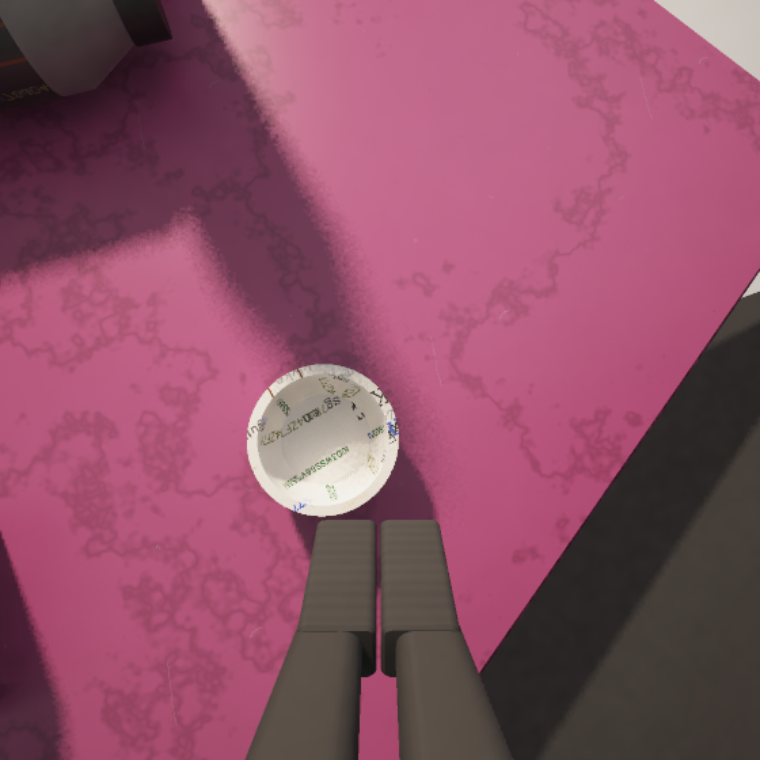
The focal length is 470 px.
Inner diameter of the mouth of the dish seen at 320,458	4.4 centimeters
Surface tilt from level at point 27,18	51°
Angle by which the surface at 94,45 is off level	84°
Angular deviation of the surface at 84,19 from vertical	26°
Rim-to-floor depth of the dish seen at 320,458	1.8 centimeters
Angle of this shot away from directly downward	8°
